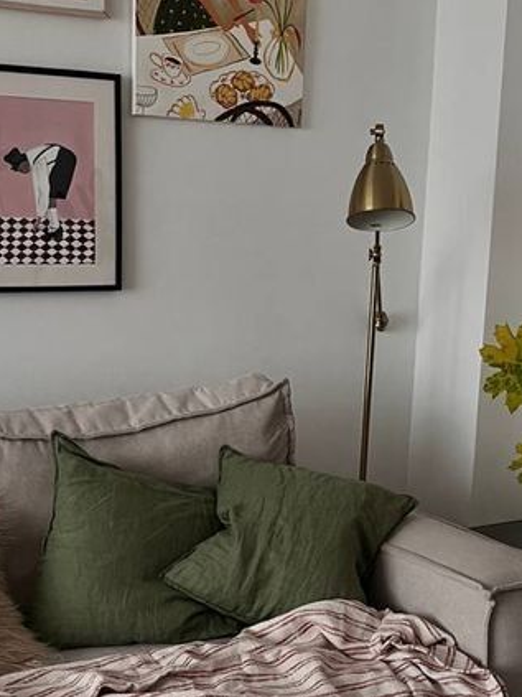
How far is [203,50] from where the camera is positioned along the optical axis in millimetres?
3214

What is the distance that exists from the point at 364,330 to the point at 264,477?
0.96m

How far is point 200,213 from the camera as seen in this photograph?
3.28m

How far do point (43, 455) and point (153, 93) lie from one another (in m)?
1.00

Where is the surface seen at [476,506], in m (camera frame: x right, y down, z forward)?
(0.62, 0.45, 3.51)

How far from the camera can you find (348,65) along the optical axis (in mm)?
3458

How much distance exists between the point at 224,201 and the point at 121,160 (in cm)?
31

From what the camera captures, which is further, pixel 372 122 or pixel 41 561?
pixel 372 122

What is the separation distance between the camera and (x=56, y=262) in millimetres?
3075

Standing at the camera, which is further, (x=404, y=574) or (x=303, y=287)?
(x=303, y=287)

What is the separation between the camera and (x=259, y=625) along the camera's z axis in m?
2.52

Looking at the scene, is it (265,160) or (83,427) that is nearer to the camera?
(83,427)

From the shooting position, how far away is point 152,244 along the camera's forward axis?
3219mm

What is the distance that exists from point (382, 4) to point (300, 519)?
5.19ft

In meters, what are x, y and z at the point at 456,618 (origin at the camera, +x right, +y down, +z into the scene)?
(0.39, 0.54, 2.43)

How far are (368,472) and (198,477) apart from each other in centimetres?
90

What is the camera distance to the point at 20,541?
2.63 metres

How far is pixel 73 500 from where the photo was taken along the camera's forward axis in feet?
8.49

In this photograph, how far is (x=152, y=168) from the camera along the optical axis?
320 cm

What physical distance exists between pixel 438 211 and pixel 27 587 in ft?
5.45

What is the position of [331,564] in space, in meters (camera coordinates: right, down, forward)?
(0.15, 0.45, 2.58)
